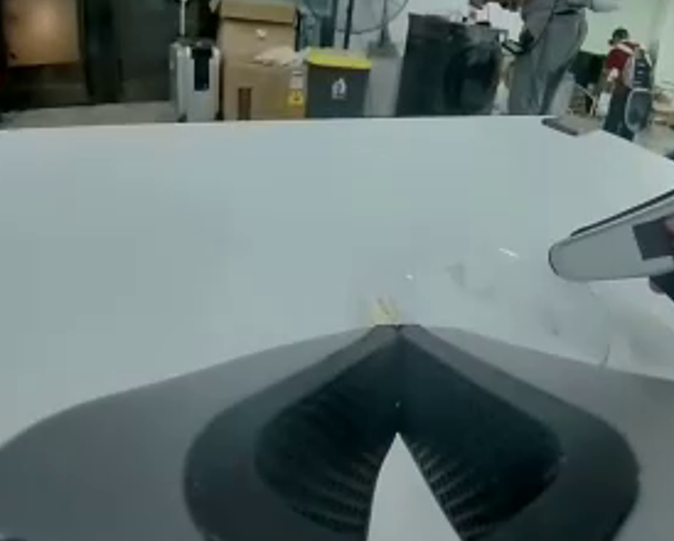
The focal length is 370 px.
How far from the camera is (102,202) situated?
304mm

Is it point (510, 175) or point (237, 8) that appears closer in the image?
point (510, 175)

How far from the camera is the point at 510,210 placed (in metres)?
0.36

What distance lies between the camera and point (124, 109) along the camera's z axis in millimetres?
2305

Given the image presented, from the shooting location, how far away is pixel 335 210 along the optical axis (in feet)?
1.10

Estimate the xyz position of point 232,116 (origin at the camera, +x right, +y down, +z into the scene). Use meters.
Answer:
(-0.619, -0.840, 1.976)

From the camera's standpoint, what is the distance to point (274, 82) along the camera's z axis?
190.3 centimetres

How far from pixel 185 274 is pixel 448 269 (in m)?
0.19

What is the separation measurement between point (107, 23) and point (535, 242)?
113.53 inches

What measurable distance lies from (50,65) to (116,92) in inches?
20.12

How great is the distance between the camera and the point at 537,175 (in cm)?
42.1

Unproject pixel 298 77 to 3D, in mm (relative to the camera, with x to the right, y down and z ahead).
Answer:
(-245, -1078, 1924)

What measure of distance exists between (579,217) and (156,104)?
284.4 centimetres

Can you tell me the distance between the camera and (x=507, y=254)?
0.998 feet

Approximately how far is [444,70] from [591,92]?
7.760ft

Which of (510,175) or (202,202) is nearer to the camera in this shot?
(202,202)

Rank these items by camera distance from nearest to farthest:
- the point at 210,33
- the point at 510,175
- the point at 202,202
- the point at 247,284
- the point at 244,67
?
the point at 247,284 < the point at 202,202 < the point at 510,175 < the point at 244,67 < the point at 210,33

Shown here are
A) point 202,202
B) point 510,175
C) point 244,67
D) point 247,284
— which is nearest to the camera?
point 247,284

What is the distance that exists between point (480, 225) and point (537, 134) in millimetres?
346

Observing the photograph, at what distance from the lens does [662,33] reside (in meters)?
3.52

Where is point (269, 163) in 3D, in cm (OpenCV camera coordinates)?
(-7.4, -11.1, 38.6)

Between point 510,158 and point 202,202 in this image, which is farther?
point 510,158

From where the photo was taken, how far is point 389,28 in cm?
235.4
